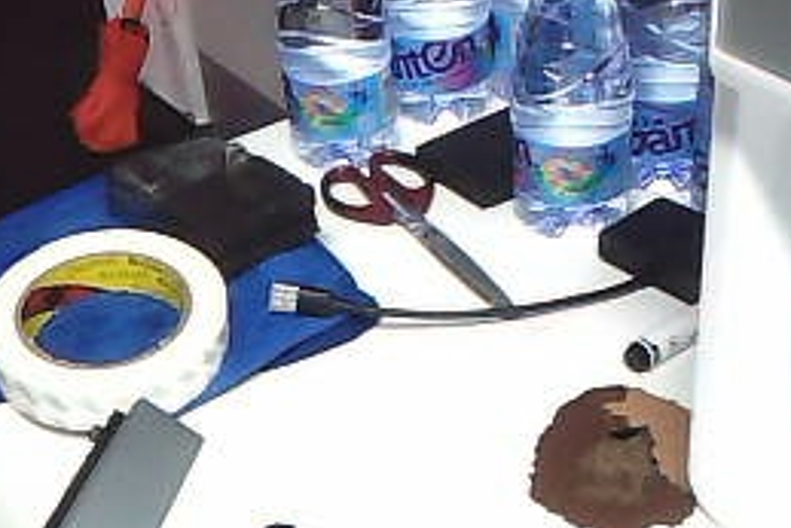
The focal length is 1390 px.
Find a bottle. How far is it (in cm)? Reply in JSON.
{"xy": [572, 62], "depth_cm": 72.5}
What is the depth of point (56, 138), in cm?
256.1
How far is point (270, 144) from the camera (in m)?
0.877
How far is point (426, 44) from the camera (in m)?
0.872
